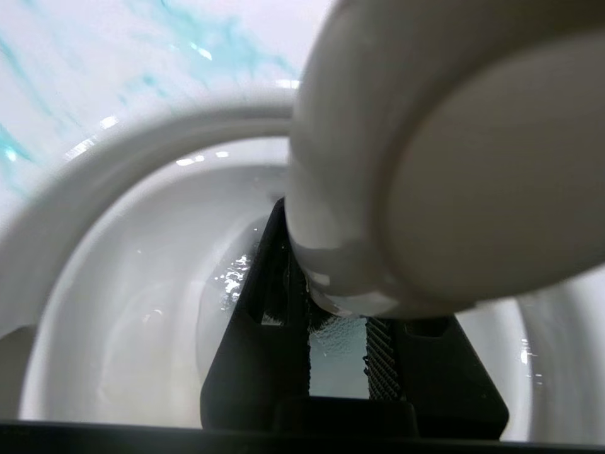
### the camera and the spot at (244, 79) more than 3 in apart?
Yes.

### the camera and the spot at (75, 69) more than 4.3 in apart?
Yes.

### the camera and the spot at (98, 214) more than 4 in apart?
Yes.

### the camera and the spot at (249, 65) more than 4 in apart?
Yes.

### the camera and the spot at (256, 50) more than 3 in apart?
Yes.

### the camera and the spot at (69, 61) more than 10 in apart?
No.

